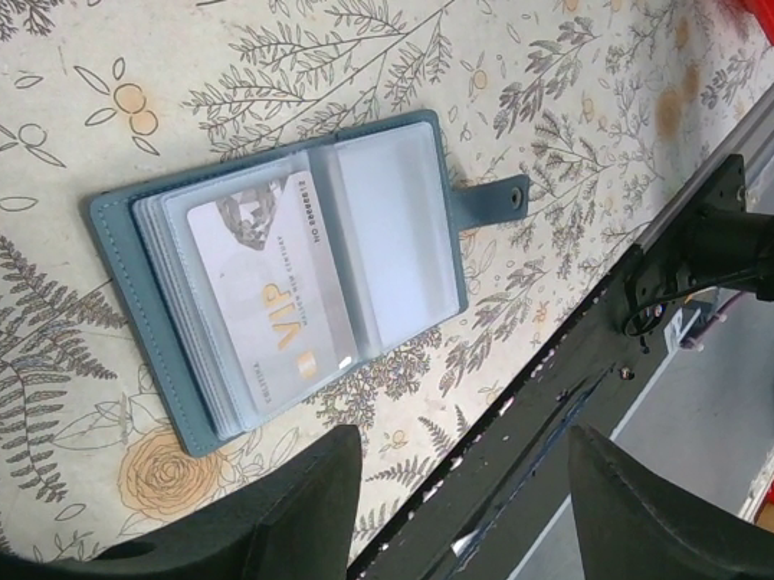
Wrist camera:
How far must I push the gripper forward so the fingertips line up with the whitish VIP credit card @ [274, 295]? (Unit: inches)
3.6 in.
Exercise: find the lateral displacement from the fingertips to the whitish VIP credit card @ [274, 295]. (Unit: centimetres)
About 7.7 cm to the left, I think.
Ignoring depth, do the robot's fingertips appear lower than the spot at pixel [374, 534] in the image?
No.
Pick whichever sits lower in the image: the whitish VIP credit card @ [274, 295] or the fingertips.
The fingertips are lower in the image.
